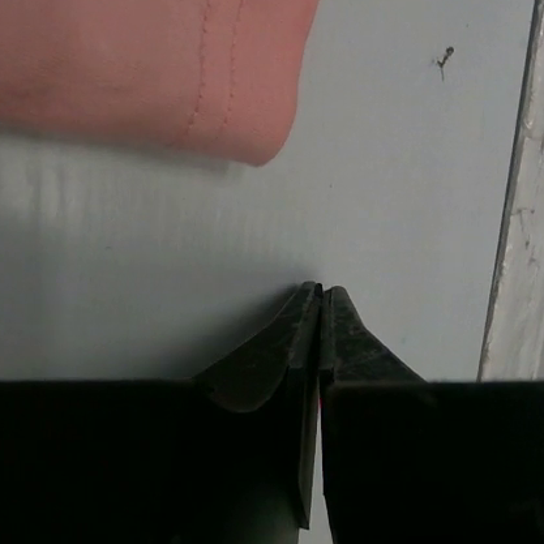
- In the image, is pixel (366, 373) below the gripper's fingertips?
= yes
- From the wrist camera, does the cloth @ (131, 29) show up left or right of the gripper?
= left
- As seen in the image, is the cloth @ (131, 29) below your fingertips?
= no
